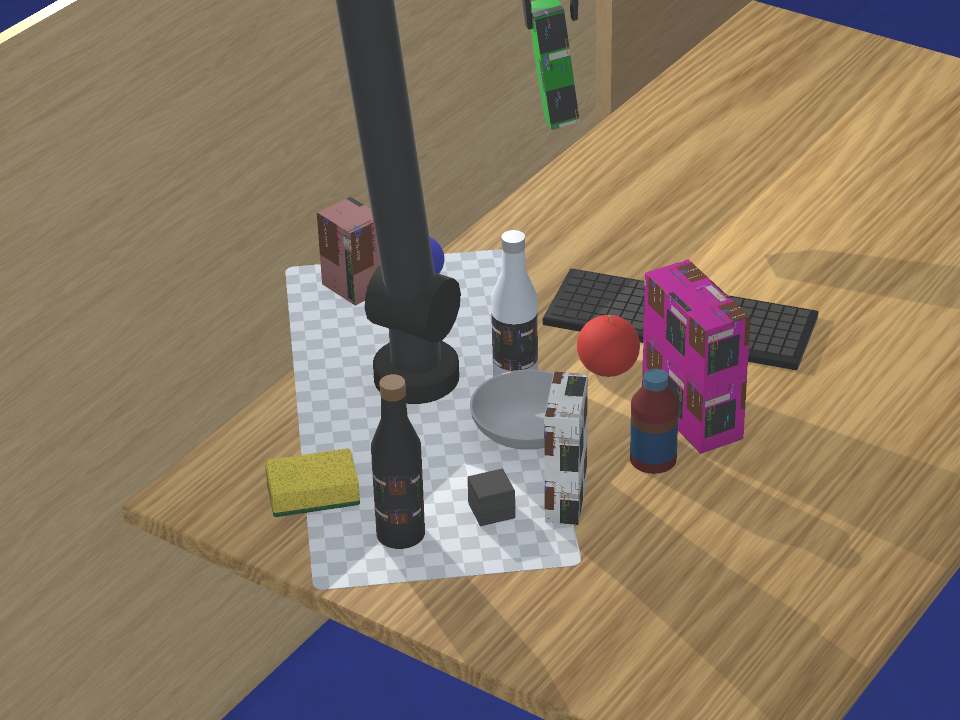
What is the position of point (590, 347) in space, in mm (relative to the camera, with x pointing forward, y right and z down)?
(2993, 146, -16)

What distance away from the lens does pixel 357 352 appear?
10.144 ft

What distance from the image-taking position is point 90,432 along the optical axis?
3275 mm

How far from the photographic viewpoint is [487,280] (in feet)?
10.584

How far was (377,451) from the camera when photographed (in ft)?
8.809

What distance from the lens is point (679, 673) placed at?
2.576m

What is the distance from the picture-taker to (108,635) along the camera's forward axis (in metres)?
3.479

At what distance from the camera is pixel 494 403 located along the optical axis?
2.967 meters

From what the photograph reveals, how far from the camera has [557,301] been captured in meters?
3.156

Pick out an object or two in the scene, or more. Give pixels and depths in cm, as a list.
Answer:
- bottle [514, 310]: 292.5 cm
- sponge [312, 482]: 280.7 cm

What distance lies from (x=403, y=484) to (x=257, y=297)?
89.0cm

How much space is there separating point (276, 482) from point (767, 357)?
69.6cm

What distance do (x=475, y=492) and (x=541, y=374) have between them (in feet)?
0.860

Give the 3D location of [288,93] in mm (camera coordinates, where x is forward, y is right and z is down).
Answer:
(3412, -288, -401)

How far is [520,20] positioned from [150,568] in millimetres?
1151

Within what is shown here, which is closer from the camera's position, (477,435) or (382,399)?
(382,399)

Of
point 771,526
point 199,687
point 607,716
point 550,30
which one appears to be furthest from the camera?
point 199,687

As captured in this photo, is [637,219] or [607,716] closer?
[607,716]
